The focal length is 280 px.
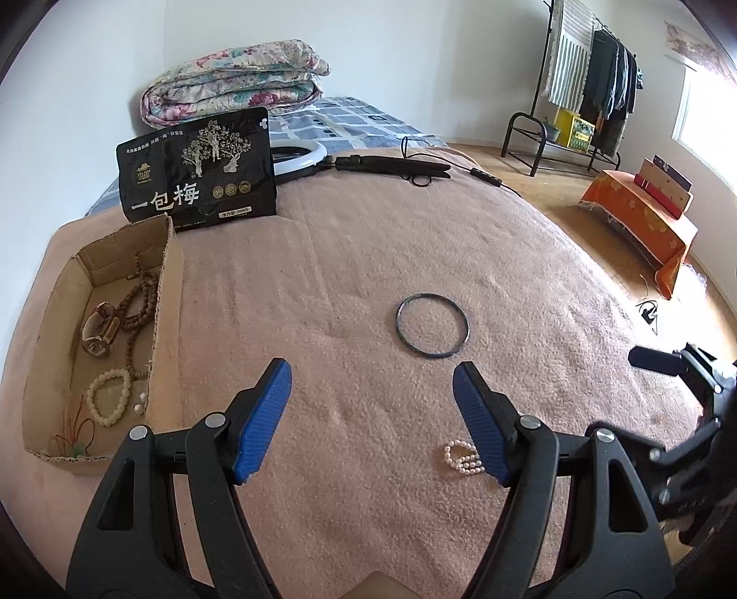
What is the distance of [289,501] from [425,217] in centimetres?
37.0

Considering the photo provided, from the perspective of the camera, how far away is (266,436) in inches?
3.28

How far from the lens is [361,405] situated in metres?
0.200

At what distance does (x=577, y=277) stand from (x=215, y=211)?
51.5 centimetres

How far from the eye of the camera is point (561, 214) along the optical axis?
1216 mm

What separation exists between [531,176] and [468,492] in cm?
193.1

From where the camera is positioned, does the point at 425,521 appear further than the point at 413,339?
No

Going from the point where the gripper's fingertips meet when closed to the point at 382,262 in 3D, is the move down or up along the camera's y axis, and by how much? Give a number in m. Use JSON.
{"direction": "up", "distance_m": 0.065}

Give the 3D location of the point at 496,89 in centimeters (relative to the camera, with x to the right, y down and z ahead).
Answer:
(93.1, -147.1, 154.1)

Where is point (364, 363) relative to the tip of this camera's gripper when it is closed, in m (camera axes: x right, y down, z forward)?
(-0.004, 0.024, 0.094)

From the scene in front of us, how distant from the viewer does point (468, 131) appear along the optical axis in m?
1.770

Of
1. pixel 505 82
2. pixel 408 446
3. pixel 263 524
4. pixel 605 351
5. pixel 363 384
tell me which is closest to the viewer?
pixel 263 524

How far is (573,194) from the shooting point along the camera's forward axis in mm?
1468

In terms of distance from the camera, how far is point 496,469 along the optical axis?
0.213ft

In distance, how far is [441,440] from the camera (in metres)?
0.183

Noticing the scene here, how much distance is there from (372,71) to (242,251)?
157.3 cm

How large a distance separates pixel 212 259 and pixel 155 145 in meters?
0.192

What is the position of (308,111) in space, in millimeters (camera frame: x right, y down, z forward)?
(-243, -710, 951)

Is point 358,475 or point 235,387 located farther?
point 235,387

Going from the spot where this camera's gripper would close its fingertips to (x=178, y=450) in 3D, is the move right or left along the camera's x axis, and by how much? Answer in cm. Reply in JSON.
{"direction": "left", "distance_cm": 5.6}

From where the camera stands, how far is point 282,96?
876 millimetres

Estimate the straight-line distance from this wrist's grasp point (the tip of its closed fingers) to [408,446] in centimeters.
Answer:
9.5

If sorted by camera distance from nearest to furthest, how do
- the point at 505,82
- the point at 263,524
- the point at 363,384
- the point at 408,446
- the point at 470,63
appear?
1. the point at 263,524
2. the point at 408,446
3. the point at 363,384
4. the point at 470,63
5. the point at 505,82

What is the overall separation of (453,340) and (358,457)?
131 mm

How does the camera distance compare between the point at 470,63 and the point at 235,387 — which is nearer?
the point at 235,387

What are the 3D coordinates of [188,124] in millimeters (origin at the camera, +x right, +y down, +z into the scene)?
(-234, -215, 264)

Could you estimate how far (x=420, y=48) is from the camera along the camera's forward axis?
1232mm
